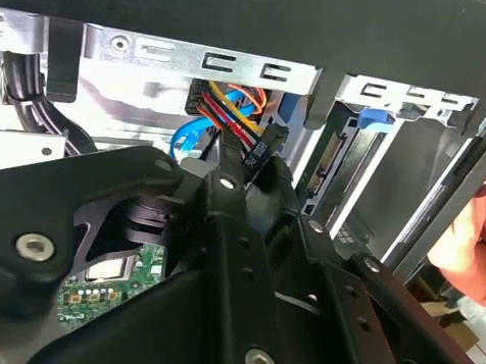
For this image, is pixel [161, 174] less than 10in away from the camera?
Yes

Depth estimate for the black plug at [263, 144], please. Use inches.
Close to 6.4in.

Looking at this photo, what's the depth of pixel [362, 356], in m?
I'd estimate 0.077m.

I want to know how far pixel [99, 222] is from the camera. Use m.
0.096m or so.

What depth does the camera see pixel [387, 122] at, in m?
Its depth is about 0.193m.

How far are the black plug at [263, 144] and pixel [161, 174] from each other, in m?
About 0.060m apart.

